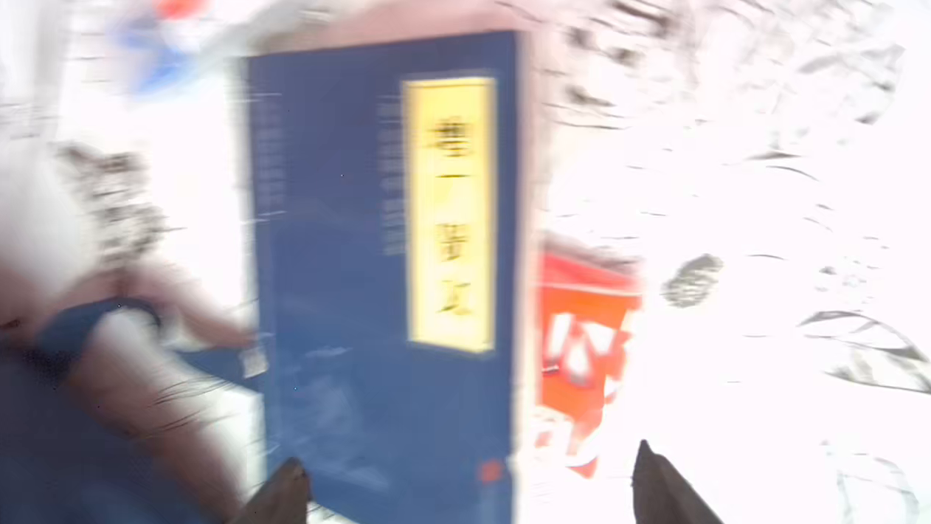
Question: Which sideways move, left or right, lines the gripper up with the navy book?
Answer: left

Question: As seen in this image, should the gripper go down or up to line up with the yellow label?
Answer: up

